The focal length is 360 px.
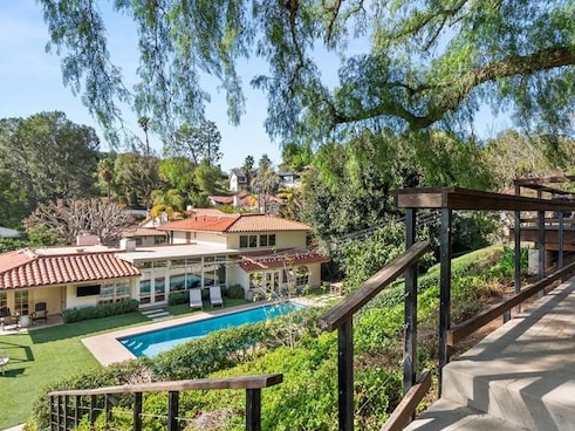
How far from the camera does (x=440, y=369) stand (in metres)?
1.94

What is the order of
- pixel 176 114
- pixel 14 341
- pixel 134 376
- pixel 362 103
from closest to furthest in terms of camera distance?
pixel 176 114 < pixel 362 103 < pixel 134 376 < pixel 14 341

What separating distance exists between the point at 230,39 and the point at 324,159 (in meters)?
2.20

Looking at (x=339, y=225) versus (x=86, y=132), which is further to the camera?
(x=86, y=132)

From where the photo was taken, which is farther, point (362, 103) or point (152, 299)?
point (152, 299)

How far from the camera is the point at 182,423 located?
419cm

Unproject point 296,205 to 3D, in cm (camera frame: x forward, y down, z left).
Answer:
(2250, -61, -66)

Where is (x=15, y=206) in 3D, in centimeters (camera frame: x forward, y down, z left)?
(2961, -65, 2040)

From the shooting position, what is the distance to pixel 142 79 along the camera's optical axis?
345cm

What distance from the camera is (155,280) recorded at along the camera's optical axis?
51.1 ft

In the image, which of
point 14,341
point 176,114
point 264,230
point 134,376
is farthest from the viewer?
point 264,230

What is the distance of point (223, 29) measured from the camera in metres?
3.82

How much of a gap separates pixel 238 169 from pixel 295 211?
3866cm

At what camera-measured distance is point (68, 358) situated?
10100mm

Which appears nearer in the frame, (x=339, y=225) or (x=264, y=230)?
(x=339, y=225)

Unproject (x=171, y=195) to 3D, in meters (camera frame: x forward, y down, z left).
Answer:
(31.07, -1.68, 9.43)

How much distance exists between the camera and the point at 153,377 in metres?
7.63

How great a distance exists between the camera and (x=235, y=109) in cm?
415

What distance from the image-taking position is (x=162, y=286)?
15830 mm

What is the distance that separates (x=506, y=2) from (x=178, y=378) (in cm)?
827

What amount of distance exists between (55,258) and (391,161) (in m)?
14.0

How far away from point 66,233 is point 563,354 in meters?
24.1

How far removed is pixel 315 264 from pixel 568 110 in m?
14.5
